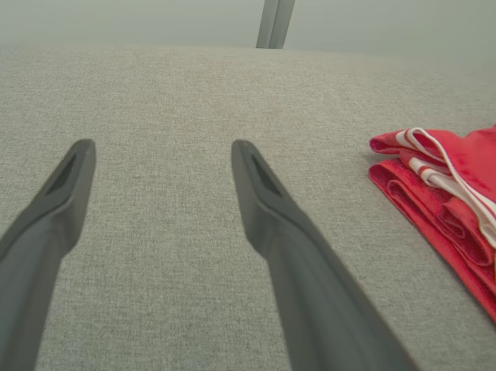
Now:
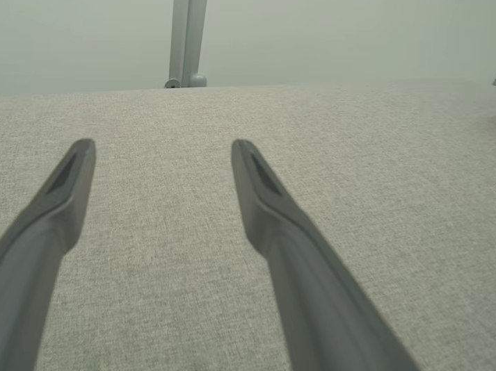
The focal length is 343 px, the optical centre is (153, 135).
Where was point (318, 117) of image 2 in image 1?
[397, 71]
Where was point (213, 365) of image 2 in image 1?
[302, 187]
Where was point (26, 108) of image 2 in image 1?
[155, 45]
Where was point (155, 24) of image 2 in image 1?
out of view
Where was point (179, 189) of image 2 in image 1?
[278, 100]
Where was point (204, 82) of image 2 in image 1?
[288, 56]
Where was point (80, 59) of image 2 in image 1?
[178, 26]
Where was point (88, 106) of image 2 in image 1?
[203, 47]
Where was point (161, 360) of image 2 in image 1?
hidden
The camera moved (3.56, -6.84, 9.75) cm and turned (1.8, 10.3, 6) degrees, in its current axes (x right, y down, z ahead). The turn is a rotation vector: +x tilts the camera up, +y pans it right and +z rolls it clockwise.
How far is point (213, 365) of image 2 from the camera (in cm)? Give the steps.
Same point in image 1: (302, 187)
Lens distortion: small
Corrected for the turn = (302, 187) rotated by (-1.8, -10.3, -6) degrees = (239, 183)
Shift in y = 183 − 365 = -182 px
Pixels from centre = 183 − 135 = 48 px
Depth = (focal length × move down − pixels from centre × move ahead) ÷ shift = (343 × (-6.84) − 48 × 9.75) ÷ (-182) = (-2346.12 − 468) ÷ (-182) = -2814.12 ÷ (-182) = 15.5 cm
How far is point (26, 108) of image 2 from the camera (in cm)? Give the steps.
Same point in image 1: (155, 45)
Lens distortion: small
Corrected for the turn = (155, 45) rotated by (-1.8, -10.3, -6) degrees = (84, 58)
Shift in x = 84 − 26 = 58 px
Pixels from centre = 84 − 153 = -69 px
Depth = (focal length × move right − pixels from centre × move ahead) ÷ shift = (343 × 3.56 − (-69) × 9.75) ÷ 58 = (1221.08 − (-672.75)) ÷ 58 = 1893.83 ÷ 58 = 32.7 cm
